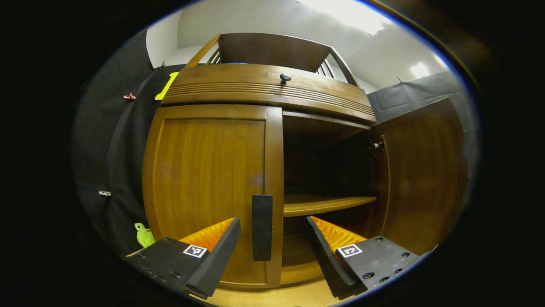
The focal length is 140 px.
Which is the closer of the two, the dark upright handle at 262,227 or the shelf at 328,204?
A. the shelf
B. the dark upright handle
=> B. the dark upright handle
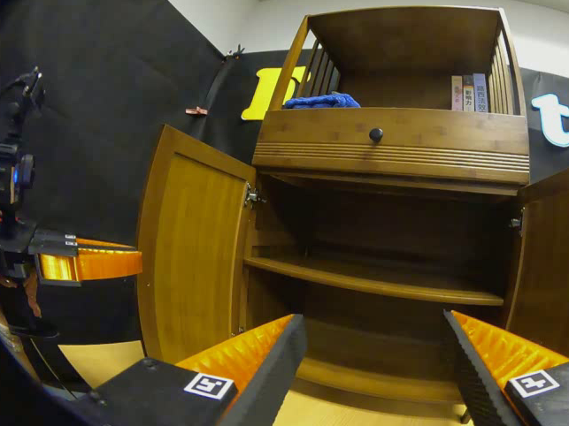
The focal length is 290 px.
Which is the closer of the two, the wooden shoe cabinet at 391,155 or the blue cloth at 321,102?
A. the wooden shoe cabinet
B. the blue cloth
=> A. the wooden shoe cabinet
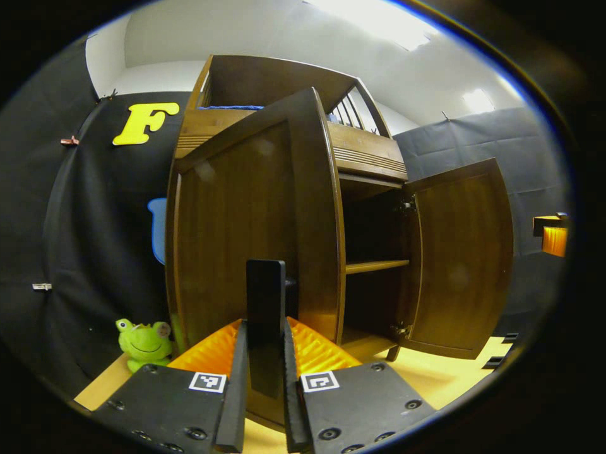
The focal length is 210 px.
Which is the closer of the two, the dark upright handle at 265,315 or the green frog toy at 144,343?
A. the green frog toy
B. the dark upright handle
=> B. the dark upright handle
